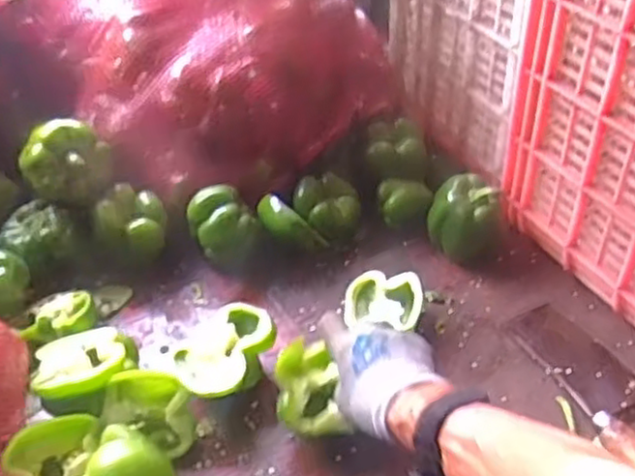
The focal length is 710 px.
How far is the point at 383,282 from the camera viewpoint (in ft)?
2.415

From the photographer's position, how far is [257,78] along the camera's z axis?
2.665 feet

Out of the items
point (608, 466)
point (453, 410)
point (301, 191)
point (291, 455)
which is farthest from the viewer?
point (301, 191)

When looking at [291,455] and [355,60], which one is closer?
[291,455]

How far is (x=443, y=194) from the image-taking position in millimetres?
798

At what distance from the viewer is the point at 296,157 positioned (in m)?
0.838

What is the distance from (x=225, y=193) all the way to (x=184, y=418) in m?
0.267

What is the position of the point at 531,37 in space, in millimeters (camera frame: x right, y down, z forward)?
(217, -204, 701)

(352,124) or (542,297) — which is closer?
(542,297)

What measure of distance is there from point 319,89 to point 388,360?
39.7 centimetres

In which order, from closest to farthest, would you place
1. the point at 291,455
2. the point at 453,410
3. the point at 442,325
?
1. the point at 453,410
2. the point at 291,455
3. the point at 442,325

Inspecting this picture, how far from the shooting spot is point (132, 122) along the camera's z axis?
0.813 meters

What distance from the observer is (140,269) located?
779 millimetres

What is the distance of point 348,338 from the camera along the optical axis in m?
0.581

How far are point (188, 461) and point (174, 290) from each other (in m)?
0.220

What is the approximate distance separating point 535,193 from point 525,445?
436 mm

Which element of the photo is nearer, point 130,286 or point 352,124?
point 130,286

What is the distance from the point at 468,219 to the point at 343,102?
0.216m

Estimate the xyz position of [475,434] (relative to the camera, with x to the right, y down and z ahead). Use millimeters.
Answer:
(101, 126, 438)

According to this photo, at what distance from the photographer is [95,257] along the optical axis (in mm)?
777

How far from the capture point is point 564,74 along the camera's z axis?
0.682 m

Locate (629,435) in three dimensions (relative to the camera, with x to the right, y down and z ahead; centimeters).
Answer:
(27.7, 17.6, 58.9)

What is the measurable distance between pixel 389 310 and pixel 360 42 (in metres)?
0.369
